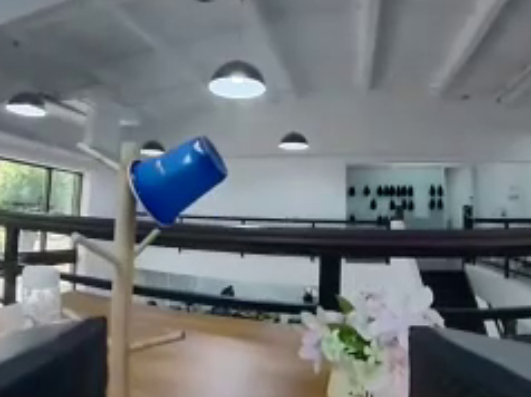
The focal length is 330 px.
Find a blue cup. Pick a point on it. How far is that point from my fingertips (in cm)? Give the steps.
Where the fingertips would meet: at (230, 319), depth: about 10.7 cm
Blue cup: at (168, 181), depth: about 29.4 cm
Ahead = object depth - fingertip depth = 29.4 - 10.7 = 18.7 cm
Right of the fingertips: about -6.7 cm
Down from the fingertips: about -3.5 cm
Straight-line distance = sqrt(ahead^2 + right^2 + down^2) = sqrt(18.7^2 + (-6.7)^2 + (-3.5)^2) = 20.2 cm
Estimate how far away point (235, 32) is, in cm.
446.1
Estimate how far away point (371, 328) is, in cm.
34.2
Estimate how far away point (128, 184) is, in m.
0.331
